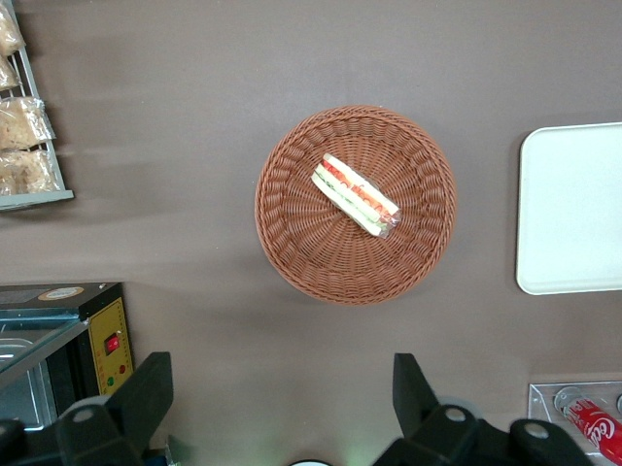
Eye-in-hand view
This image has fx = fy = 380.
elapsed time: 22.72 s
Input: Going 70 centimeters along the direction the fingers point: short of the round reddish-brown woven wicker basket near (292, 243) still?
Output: no
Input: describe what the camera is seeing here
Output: A grey tabletop seen from above with a wrapped sandwich in a round wicker basket, a white tray, a rack of packaged bread, a black and yellow appliance, a red drink and black gripper parts at the bottom edge.
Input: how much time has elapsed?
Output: 22.72 s
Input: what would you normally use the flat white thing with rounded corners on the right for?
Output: It's a tray, normally used for carrying or serving food.
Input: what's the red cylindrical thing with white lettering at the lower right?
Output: a Coca-Cola can or bottle
